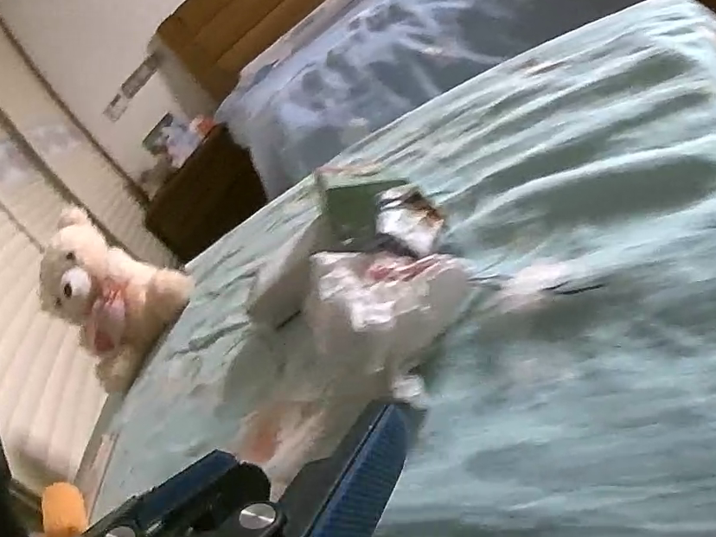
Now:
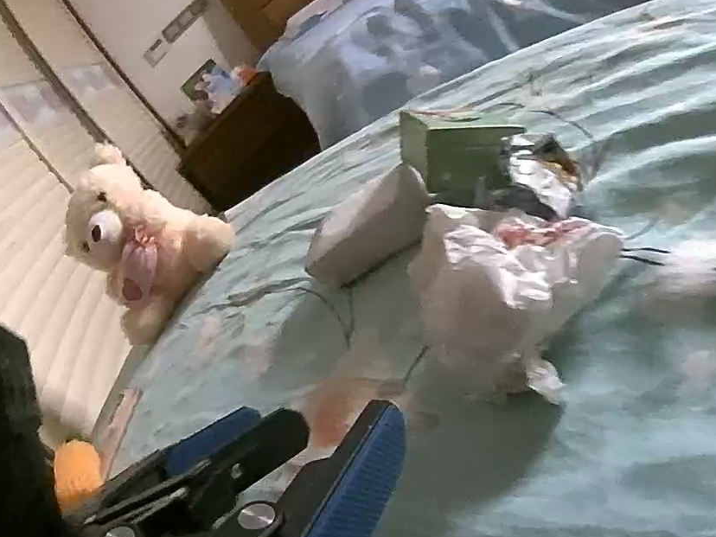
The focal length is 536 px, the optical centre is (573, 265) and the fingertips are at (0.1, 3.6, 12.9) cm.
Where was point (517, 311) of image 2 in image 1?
[361, 334]
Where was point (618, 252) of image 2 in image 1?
[469, 281]
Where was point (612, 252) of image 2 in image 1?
[461, 282]
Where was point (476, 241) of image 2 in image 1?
[341, 281]
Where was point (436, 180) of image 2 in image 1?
[338, 231]
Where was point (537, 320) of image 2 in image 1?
[381, 340]
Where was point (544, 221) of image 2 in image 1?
[409, 260]
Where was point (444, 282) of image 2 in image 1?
[320, 316]
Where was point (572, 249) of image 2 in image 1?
[424, 281]
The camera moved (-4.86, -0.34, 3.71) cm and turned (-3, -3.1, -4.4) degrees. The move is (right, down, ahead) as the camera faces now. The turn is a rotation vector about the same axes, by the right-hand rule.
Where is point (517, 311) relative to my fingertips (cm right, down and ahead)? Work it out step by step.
Same point in image 1: (361, 334)
Lens distortion: too large to triangulate
Depth by eye ~ 14.2 cm
Right of the camera = (x - centre x) * depth / focal length = (517 - 573) * 14.2 / 536 = -1.5 cm
Down from the camera = (y - centre y) * depth / focal length = (311 - 265) * 14.2 / 536 = 1.2 cm
Offset = (right, down, depth) - fingertips = (-1.5, 1.2, 14.2) - (0.1, 3.6, 12.9) = (-1.6, -2.4, 1.3) cm
Between the fingers? no
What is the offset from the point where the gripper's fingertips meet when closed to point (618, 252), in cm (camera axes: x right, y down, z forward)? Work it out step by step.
Same point in image 1: (469, 281)
Lens distortion: small
Corrected for the turn = (469, 281) rotated by (3, 3.1, 4.4) degrees = (499, 246)
Parallax in x = 499 - 618 = -119 px
Pixels from centre = 499 - 573 = -74 px
Depth = (focal length * move right - pixels from centre * move ahead) / parallax = (536 * (-4.86) - (-74) * 3.71) / (-119) = (-2604.96 - (-274.54)) / (-119) = -2330.42 / (-119) = 19.6 cm
Right of the camera = (x - centre x) * depth / focal length = (618 - 573) * 19.6 / 536 = 1.6 cm
Down from the camera = (y - centre y) * depth / focal length = (252 - 265) * 19.6 / 536 = -0.5 cm
Offset = (right, down, depth) - fingertips = (1.6, -0.5, 19.6) - (0.1, 3.6, 12.9) = (1.5, -4.1, 6.7) cm
Between the fingers? no
